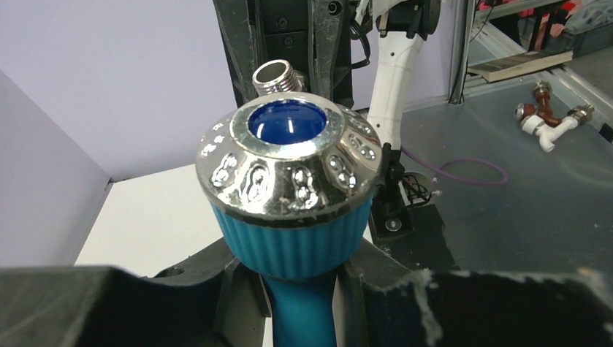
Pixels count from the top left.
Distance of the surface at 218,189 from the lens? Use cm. Approximately 6.5 centimetres.
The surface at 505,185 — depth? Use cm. Approximately 61.0 centimetres.
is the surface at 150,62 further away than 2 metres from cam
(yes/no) No.
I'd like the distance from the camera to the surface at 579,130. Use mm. Approximately 654 millimetres.
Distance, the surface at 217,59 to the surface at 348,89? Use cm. Approximately 61.6 centimetres.
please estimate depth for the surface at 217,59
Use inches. Approximately 29.1 inches.
